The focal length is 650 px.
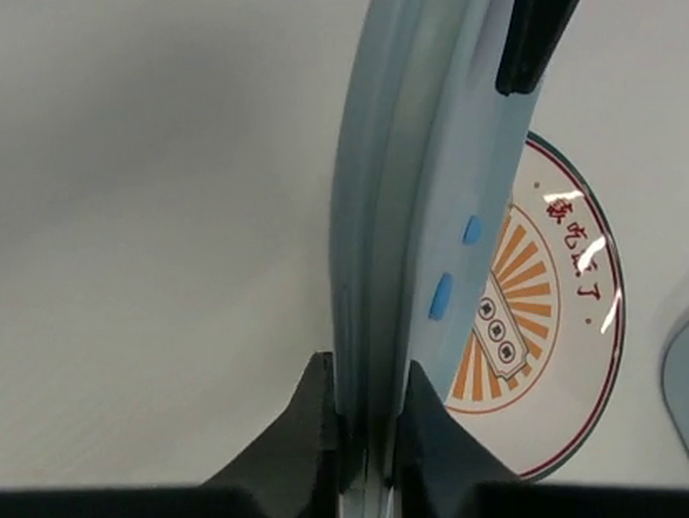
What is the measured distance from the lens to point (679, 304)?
0.447 meters

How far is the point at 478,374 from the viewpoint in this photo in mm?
353

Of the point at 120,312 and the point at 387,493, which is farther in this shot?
the point at 120,312

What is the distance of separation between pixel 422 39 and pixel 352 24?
0.891 ft

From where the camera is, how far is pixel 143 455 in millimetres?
273

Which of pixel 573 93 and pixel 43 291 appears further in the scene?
pixel 573 93

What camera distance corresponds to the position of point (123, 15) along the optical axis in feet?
0.951

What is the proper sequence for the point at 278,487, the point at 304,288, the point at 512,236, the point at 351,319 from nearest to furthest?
1. the point at 278,487
2. the point at 351,319
3. the point at 304,288
4. the point at 512,236

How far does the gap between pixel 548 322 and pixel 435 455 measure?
1.029 feet

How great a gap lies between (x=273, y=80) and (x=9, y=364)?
17.1 centimetres

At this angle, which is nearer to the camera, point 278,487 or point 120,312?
point 278,487

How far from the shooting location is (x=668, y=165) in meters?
0.455

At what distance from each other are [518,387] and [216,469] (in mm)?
176

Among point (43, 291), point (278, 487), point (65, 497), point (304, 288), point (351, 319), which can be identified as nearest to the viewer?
point (65, 497)

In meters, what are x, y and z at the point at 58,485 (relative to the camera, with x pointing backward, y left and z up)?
(-0.257, 0.112, -0.090)

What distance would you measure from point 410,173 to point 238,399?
22.1 centimetres

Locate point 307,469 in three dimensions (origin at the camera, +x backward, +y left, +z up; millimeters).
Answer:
(-83, 5, -27)

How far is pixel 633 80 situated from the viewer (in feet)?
1.466

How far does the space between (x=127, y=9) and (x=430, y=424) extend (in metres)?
0.257

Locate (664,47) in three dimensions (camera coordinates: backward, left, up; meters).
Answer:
(-0.468, -0.235, 0.155)

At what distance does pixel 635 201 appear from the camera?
43.5cm

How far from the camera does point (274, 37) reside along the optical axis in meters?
0.323

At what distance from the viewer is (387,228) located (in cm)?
9.8
